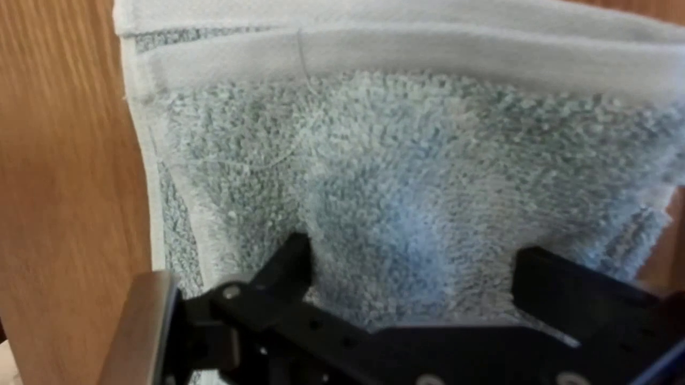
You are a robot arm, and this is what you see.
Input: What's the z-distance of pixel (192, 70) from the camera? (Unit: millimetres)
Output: 136 millimetres
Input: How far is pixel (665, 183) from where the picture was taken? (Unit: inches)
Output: 4.9 inches
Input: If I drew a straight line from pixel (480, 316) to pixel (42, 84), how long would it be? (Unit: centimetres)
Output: 18.8 centimetres
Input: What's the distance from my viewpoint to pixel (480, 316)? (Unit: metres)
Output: 0.145 metres
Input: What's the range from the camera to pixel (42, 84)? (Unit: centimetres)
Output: 15.1 centimetres
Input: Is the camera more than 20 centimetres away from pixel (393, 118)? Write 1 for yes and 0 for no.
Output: 0
